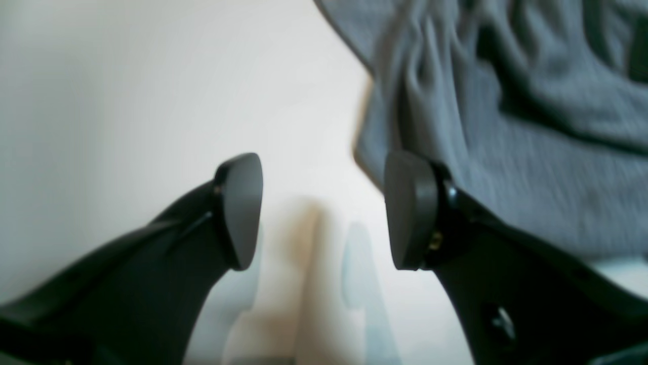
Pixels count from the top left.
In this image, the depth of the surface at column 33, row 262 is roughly 156 mm.
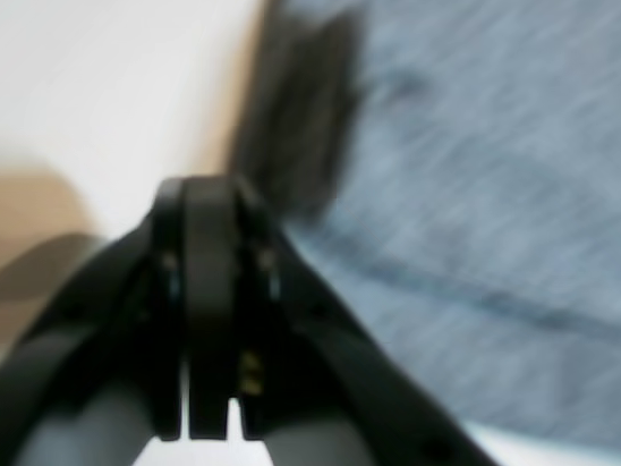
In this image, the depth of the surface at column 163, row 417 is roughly 100 mm.
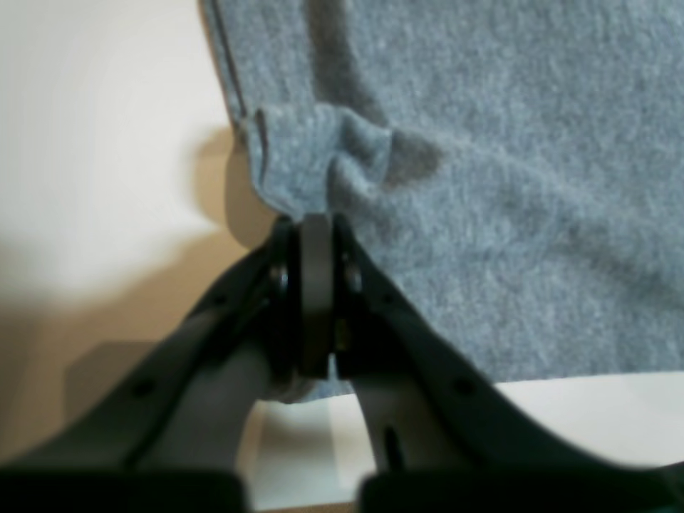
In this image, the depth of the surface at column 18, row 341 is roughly 124 mm.
